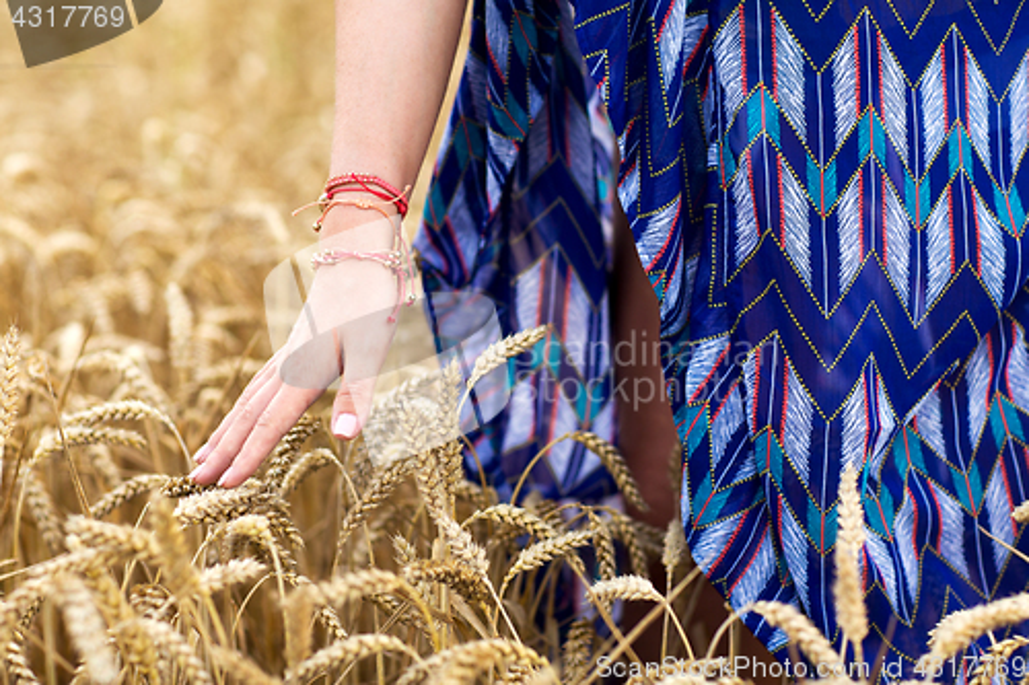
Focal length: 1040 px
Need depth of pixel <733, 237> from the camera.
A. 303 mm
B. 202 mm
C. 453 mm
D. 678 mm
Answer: D. 678 mm
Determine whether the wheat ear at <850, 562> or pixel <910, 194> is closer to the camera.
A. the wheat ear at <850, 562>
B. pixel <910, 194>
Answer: A. the wheat ear at <850, 562>
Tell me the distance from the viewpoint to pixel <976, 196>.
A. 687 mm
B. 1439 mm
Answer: A. 687 mm
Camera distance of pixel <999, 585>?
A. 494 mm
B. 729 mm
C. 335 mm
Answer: B. 729 mm
